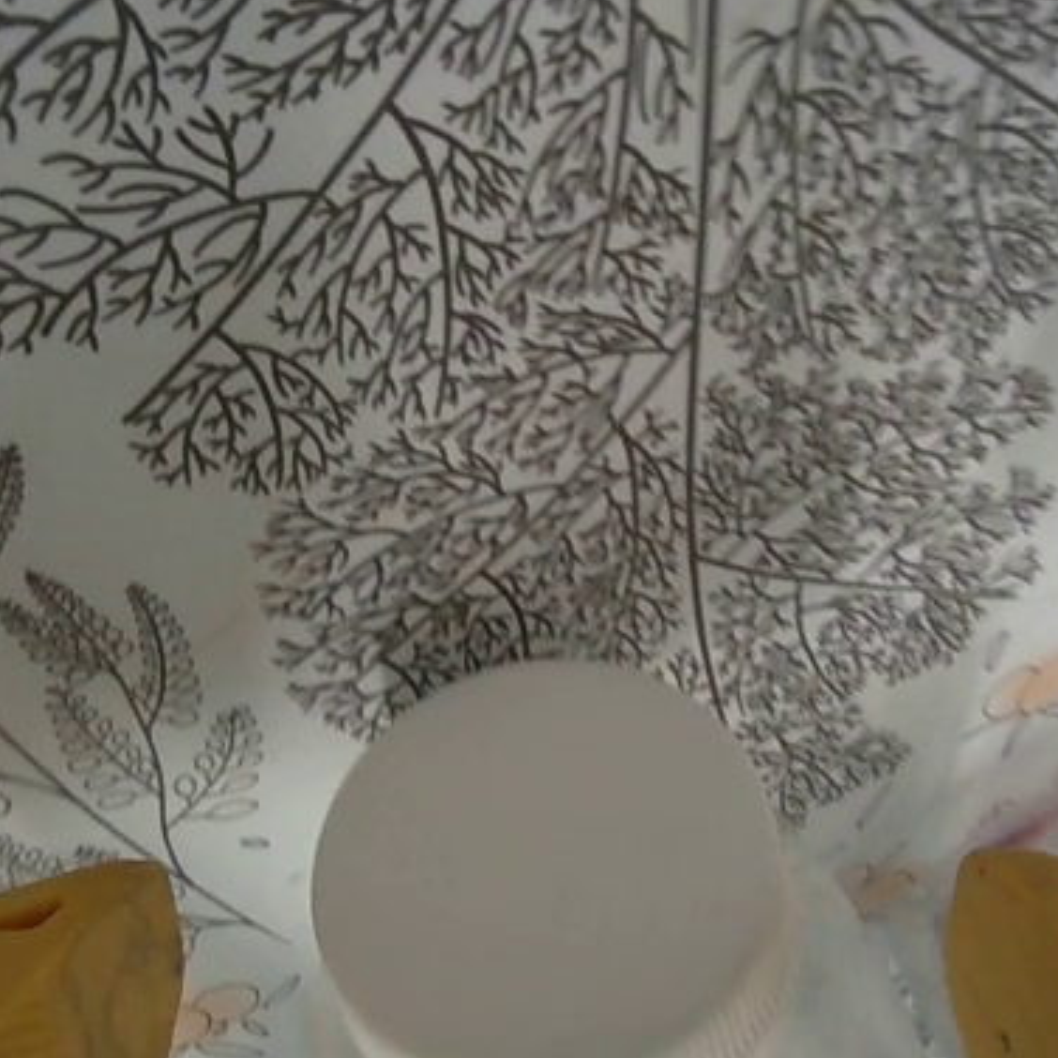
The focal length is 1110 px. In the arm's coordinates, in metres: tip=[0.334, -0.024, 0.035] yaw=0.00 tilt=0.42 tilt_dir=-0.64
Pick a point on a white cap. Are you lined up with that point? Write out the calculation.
White cap: at (555, 910)
Where the gripper would land: (562, 908)
Offset right in the picture: about -0.002 m
Offset up in the picture: about 0.007 m
Picture right, in the arm's axes = (cos(yaw), sin(yaw)) = (cos(0.00), sin(0.00)) = (1.000, 0.000)
Picture up, in the arm's axes = (-sin(yaw), cos(yaw)) = (0.000, 1.000)
Move = offset right * picture right + offset up * picture up = -0.002 * (1.000, 0.000) + 0.007 * (0.000, 1.000) = (-0.002, 0.007) m
Target = tip + move = (0.334, -0.024) + (-0.002, 0.007) = (0.332, -0.017) m
Length of the move = sqrt((-0.002)^2 + 0.007^2) = 0.007 m
Lined up (within 0.02 m)? 0.007 < 0.02, so yes
